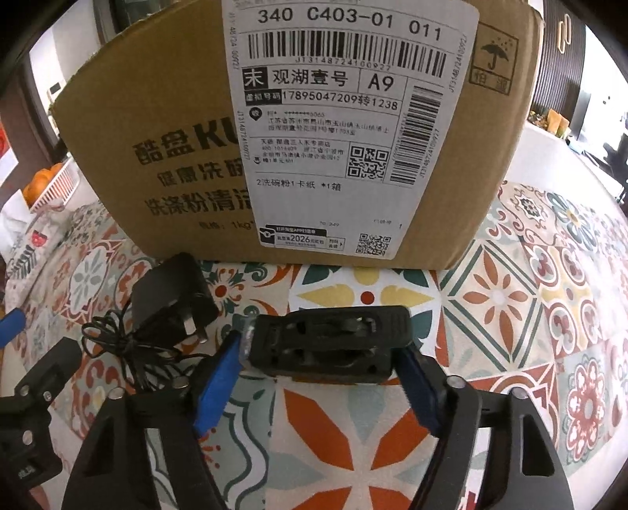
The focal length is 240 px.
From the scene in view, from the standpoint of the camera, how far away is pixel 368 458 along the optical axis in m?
0.090

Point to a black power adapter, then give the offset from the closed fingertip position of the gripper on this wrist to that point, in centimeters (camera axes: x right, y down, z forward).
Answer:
(172,297), offset (-8.0, -2.1, -1.5)

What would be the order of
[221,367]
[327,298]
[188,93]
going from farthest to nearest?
[327,298] → [221,367] → [188,93]

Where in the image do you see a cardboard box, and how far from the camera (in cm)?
[188, 156], 8.6 cm

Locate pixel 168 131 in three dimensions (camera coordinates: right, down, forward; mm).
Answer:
(-62, -57, 74)

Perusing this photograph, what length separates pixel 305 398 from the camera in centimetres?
11.0

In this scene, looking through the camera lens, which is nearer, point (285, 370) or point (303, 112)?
point (303, 112)

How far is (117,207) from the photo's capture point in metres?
0.113

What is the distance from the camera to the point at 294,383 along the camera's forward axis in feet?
0.377

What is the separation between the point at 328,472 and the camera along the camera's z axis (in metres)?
0.087

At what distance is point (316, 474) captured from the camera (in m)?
0.087

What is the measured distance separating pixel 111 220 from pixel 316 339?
0.996 feet

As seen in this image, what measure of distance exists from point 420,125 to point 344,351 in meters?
0.094

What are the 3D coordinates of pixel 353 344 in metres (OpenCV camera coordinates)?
(0.013, 0.027, 0.084)

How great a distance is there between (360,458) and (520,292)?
149 mm

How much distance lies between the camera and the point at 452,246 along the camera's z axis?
0.117 meters

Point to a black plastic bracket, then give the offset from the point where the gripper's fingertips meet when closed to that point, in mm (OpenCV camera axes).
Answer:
(332, 339), offset (4, -11, -42)

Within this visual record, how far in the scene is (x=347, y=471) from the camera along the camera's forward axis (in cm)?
8.7

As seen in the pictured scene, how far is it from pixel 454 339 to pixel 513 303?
0.058 m
